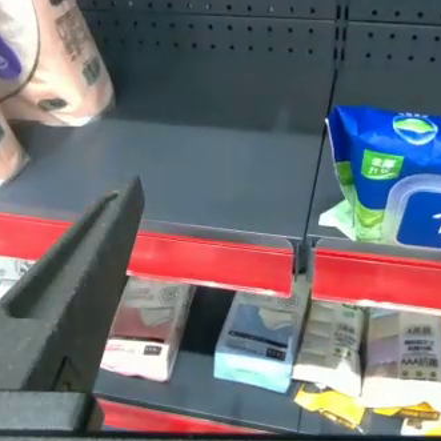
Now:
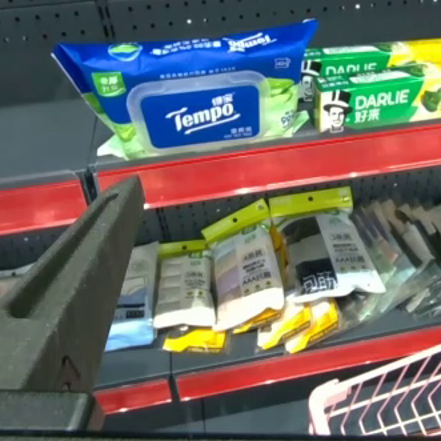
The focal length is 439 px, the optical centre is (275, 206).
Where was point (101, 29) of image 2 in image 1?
[331, 52]
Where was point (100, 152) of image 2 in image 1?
[322, 221]
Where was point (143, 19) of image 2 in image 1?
[383, 48]
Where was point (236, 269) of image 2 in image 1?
[396, 341]
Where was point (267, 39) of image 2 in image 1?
out of view
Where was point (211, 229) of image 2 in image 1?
hidden
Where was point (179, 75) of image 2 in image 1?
out of view
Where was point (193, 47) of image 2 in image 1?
out of view
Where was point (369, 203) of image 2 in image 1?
out of view
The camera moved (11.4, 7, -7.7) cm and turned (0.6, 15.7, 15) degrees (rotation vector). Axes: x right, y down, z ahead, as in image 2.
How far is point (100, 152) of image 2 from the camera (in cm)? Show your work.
Same point in image 1: (322, 221)
Lens distortion: small
Corrected for the turn = (322, 221) rotated by (-0.6, -15.7, -15) degrees = (205, 229)
Shift in x = 205 - 100 = 105 px
Pixels from centre = 205 - 275 = -70 px
Depth = (focal length * move right - pixels from centre * move ahead) / shift = (439 * 11.4 - (-70) * (-7.7)) / 105 = (5004.6 - 539) / 105 = 4465.6 / 105 = 42.5 cm
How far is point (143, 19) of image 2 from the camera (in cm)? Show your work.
Same point in image 1: (383, 48)
Lens distortion: small
Corrected for the turn = (383, 48) rotated by (-0.6, -15.7, -15) degrees = (219, 49)
Shift in x = 219 - 143 = 76 px
Pixels from centre = 219 - 275 = -56 px
Depth = (focal length * move right - pixels from centre * move ahead) / shift = (439 * 11.4 - (-56) * (-7.7)) / 76 = (5004.6 - 431.2) / 76 = 4573.4 / 76 = 60.2 cm
